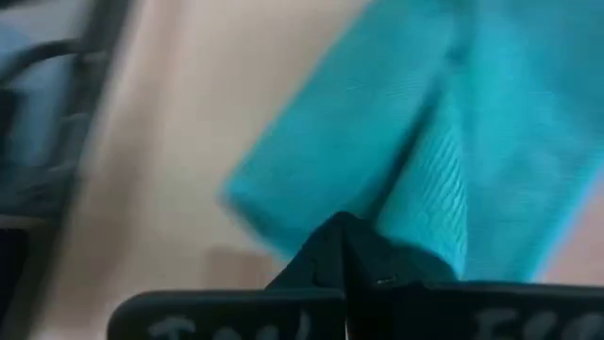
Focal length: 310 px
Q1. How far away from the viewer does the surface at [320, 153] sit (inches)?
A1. 5

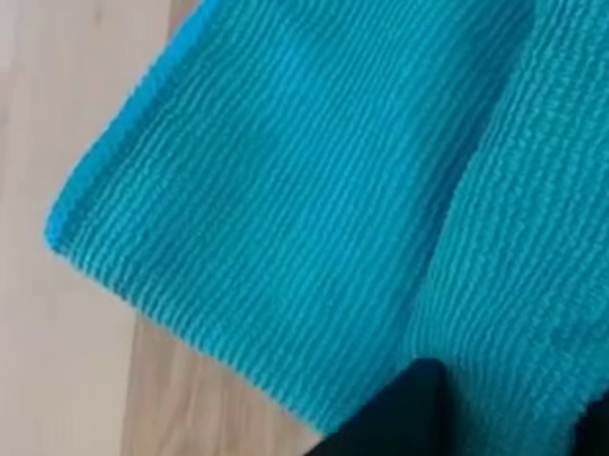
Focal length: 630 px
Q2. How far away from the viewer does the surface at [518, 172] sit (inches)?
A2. 4

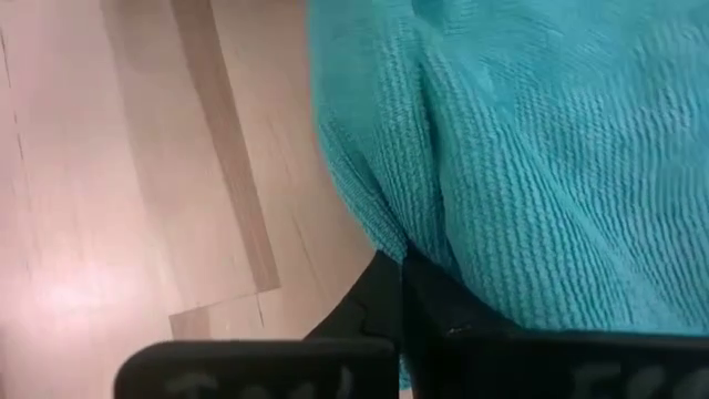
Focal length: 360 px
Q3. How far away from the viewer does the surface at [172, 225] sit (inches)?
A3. 5

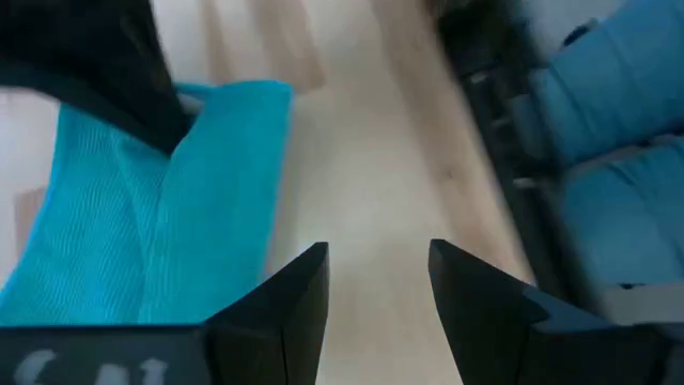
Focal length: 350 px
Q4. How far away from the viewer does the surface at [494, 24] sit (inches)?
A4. 6

